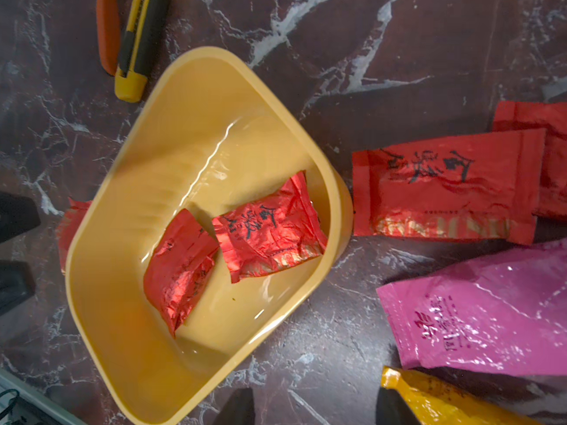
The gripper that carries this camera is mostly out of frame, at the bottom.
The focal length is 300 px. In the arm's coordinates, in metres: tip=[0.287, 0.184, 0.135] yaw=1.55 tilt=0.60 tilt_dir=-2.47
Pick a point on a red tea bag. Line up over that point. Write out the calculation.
Red tea bag: pixel (269, 234)
Where the gripper would land: (382, 314)
Error right in the image ≈ -0.074 m
Error up in the image ≈ 0.049 m
Image right, in the arm's axes = (cos(yaw), sin(yaw)) = (cos(1.55), sin(1.55)) = (0.021, 1.000)
Image up, in the arm's axes = (-sin(yaw), cos(yaw)) = (-1.000, 0.021)
Move = error right · image right + error up · image up = -0.074 · (0.021, 1.000) + 0.049 · (-1.000, 0.021) = (-0.051, -0.073) m
New position = tip + move = (0.287, 0.184) + (-0.051, -0.073) = (0.236, 0.111) m
Distance to move = √((-0.051)² + (-0.073)²) = 0.089 m
Lined up before moving (within 0.02 m)? 0.089 ≥ 0.02, so no
